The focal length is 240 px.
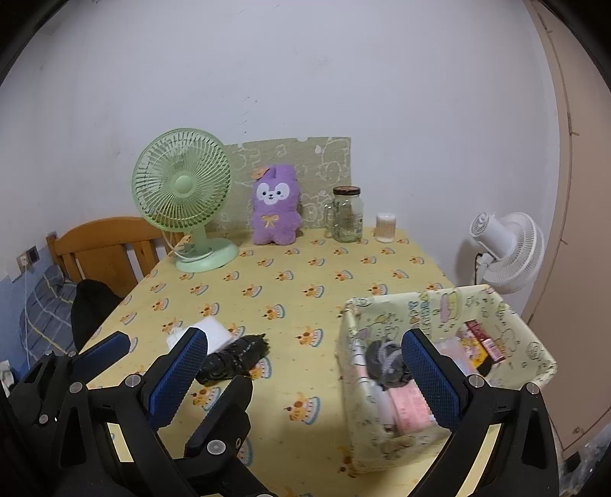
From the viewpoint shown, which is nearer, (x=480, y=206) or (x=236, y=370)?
(x=236, y=370)

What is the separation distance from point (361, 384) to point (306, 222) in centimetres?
60.7

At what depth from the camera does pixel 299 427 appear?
19.9 centimetres

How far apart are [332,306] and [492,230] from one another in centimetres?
55.3

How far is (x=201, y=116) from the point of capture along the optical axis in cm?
55.3

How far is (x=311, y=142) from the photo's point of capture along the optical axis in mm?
604

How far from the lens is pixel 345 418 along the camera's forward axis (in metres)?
0.205

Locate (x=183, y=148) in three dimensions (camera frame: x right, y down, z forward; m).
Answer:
(-0.230, -0.221, 0.370)

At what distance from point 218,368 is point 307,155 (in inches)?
23.06

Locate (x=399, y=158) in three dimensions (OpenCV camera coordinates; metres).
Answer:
(0.287, -0.316, 0.615)

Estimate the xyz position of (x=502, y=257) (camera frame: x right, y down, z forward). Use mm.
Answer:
(627, -19, 546)

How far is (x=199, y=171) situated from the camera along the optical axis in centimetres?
40.0

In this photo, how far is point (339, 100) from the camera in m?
0.544

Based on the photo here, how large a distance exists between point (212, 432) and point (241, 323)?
0.293 metres

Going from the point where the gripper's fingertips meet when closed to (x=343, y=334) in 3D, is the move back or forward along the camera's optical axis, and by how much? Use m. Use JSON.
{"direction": "forward", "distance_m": 0.092}

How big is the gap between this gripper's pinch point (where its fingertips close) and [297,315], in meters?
0.241

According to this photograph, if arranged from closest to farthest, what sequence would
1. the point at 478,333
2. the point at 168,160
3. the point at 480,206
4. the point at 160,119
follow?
the point at 478,333 → the point at 168,160 → the point at 160,119 → the point at 480,206

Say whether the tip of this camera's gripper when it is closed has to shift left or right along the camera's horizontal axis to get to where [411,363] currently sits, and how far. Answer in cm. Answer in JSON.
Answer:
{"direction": "right", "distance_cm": 4.8}

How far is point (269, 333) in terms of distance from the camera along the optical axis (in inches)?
13.04

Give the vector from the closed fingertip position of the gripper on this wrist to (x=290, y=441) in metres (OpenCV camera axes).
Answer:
(-0.014, 0.140, 0.055)

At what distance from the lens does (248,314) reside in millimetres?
373

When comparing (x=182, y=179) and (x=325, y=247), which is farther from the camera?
(x=325, y=247)

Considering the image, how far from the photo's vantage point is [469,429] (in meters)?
0.041

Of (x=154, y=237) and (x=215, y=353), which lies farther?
(x=154, y=237)

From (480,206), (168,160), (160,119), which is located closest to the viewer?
(168,160)

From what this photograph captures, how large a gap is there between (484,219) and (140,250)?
1167mm

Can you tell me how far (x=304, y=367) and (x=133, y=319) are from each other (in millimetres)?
333
